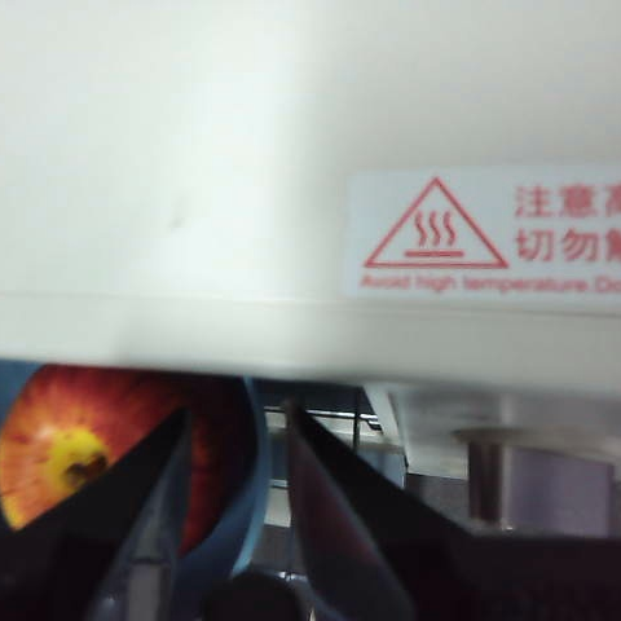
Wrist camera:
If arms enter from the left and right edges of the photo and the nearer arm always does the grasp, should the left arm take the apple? Yes
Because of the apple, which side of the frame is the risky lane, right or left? Left
